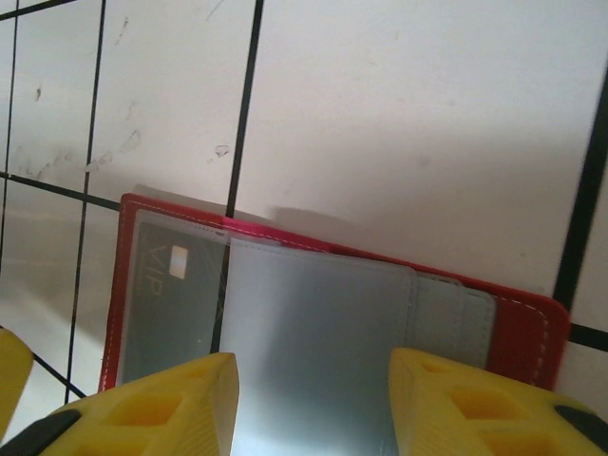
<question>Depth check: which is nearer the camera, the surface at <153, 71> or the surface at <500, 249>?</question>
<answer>The surface at <500, 249></answer>
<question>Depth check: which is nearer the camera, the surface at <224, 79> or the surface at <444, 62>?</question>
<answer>The surface at <444, 62></answer>
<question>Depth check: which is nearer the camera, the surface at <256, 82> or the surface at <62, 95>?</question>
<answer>The surface at <256, 82></answer>
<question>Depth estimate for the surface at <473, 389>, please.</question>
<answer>2.7 inches</answer>
